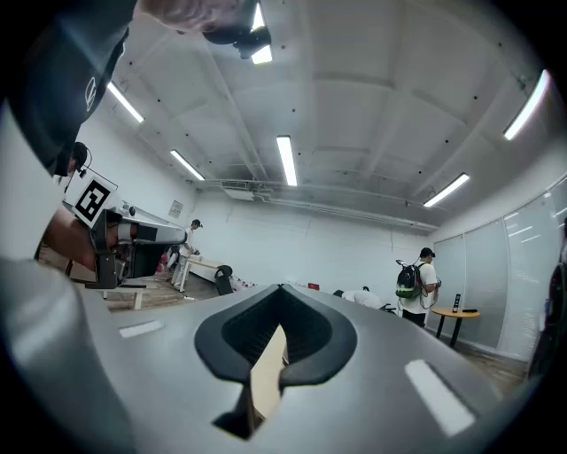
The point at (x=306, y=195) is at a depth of 4.00m.
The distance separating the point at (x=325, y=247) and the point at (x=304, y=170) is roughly 2.21m.
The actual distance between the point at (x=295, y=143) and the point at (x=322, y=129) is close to 0.69m.
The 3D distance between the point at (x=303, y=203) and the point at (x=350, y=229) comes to 1.54m.
